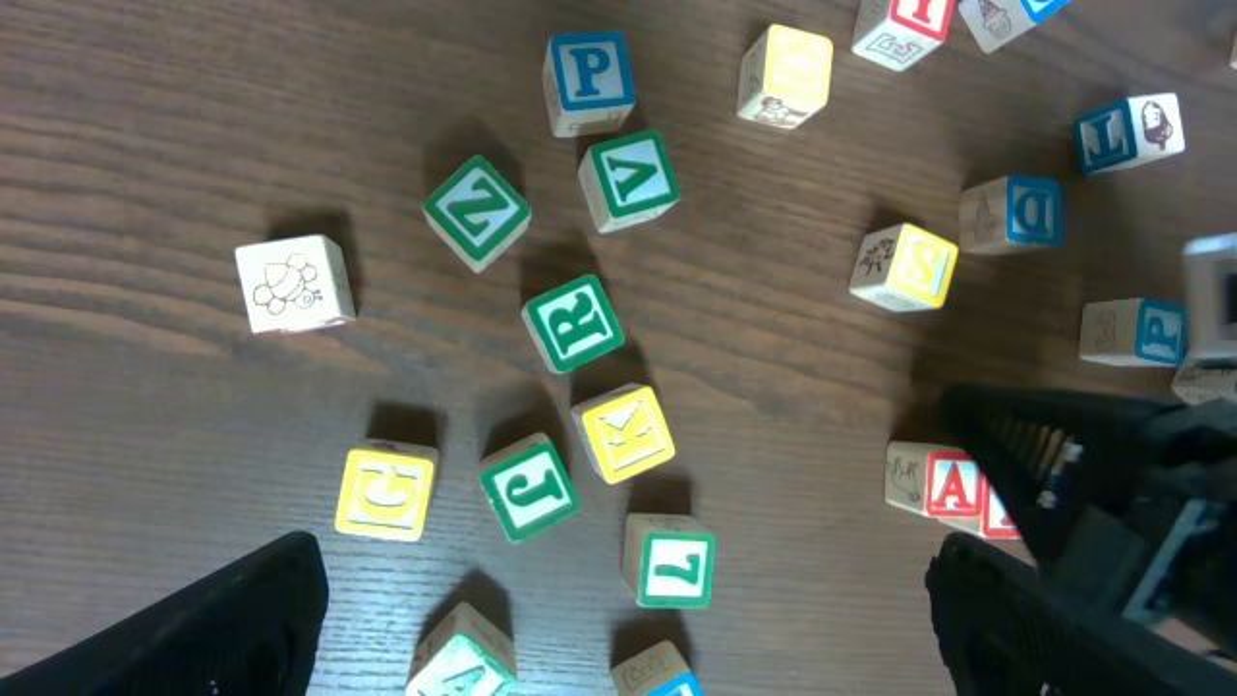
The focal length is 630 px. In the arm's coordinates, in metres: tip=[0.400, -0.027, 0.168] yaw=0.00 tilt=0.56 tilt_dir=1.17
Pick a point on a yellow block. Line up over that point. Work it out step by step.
Yellow block: at (389, 470)
Where the gripper would land: (528, 457)
Error right in the image ≈ -0.049 m
Error up in the image ≈ -0.005 m
Image right, in the arm's axes = (cos(yaw), sin(yaw)) = (cos(0.00), sin(0.00)) = (1.000, 0.000)
Image up, in the arm's axes = (-sin(yaw), cos(yaw)) = (0.000, 1.000)
Move = error right * image right + error up * image up = -0.049 * (1.000, 0.000) + (-0.005) * (0.000, 1.000) = (-0.049, -0.005) m
Target = tip + move = (0.400, -0.027) + (-0.049, -0.005) = (0.351, -0.032) m
Length of the move = sqrt((-0.049)^2 + (-0.005)^2) = 0.049 m
Lined up to begin with (within 0.02 m)? 0.049 >= 0.02, so no
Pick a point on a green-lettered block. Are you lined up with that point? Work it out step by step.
Green-lettered block: at (569, 316)
Where the gripper would land: (528, 457)
Error right in the image ≈ 0.014 m
Error up in the image ≈ 0.053 m
Image right, in the arm's axes = (cos(yaw), sin(yaw)) = (cos(0.00), sin(0.00)) = (1.000, 0.000)
Image up, in the arm's axes = (-sin(yaw), cos(yaw)) = (0.000, 1.000)
Move = error right * image right + error up * image up = 0.014 * (1.000, 0.000) + 0.053 * (0.000, 1.000) = (0.014, 0.053) m
Target = tip + move = (0.400, -0.027) + (0.014, 0.053) = (0.414, 0.026) m
Length of the move = sqrt(0.014^2 + 0.053^2) = 0.055 m
Lined up (within 0.02 m)? 0.055 >= 0.02, so no
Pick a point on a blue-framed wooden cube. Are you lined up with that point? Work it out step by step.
Blue-framed wooden cube: at (586, 74)
Where the gripper would land: (528, 457)
Error right in the image ≈ 0.019 m
Error up in the image ≈ 0.147 m
Image right, in the arm's axes = (cos(yaw), sin(yaw)) = (cos(0.00), sin(0.00)) = (1.000, 0.000)
Image up, in the arm's axes = (-sin(yaw), cos(yaw)) = (0.000, 1.000)
Move = error right * image right + error up * image up = 0.019 * (1.000, 0.000) + 0.147 * (0.000, 1.000) = (0.019, 0.147) m
Target = tip + move = (0.400, -0.027) + (0.019, 0.147) = (0.419, 0.120) m
Length of the move = sqrt(0.019^2 + 0.147^2) = 0.148 m
Lined up (within 0.02 m)? 0.148 >= 0.02, so no
